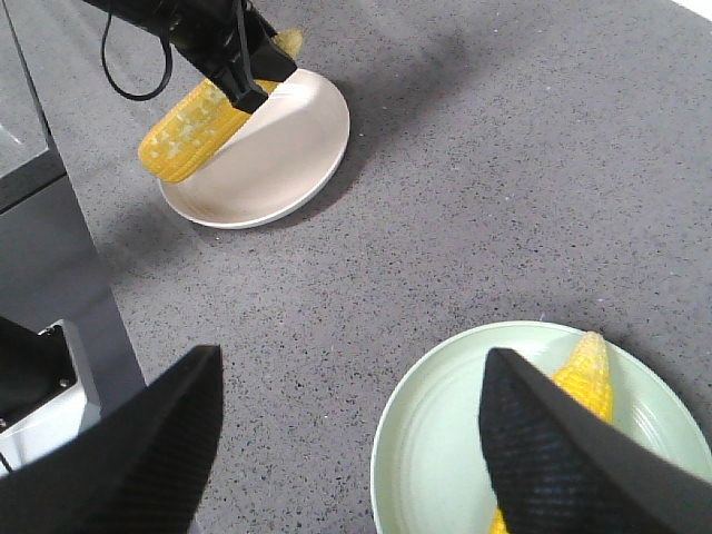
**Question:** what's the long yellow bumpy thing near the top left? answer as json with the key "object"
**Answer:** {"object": "corn cob"}

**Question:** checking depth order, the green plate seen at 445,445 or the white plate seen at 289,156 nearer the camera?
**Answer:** the green plate

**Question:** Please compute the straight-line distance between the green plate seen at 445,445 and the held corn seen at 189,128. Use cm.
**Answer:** about 33.4 centimetres

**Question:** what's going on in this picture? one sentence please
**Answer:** a black robot gripper holds a yellow corn cob over a pale plate on a speckled grey surface, while another yellow item sits on a light green plate nearby.

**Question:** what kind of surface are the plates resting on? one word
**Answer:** countertop

